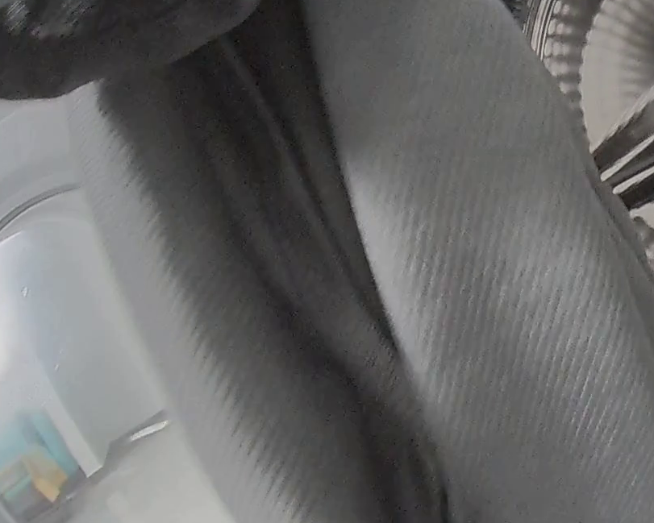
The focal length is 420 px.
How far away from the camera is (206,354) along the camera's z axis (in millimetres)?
84

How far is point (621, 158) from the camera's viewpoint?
1.305 feet

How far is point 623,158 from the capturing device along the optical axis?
15.58 inches

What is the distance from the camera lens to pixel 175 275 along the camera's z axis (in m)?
0.086

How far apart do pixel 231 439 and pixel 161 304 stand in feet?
0.099

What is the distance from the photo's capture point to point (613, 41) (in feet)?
1.154

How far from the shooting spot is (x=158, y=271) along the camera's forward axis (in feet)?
0.284

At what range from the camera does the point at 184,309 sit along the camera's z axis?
0.085 meters

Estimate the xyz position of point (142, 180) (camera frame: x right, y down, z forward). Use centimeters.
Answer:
(-3.8, -1.7, 8.7)

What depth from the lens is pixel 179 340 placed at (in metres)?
0.085

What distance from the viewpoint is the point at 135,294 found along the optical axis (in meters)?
0.089

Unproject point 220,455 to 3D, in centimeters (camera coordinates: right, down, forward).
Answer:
(-2.4, 3.9, 8.3)

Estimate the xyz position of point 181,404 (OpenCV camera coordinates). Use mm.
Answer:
(-32, 29, 86)
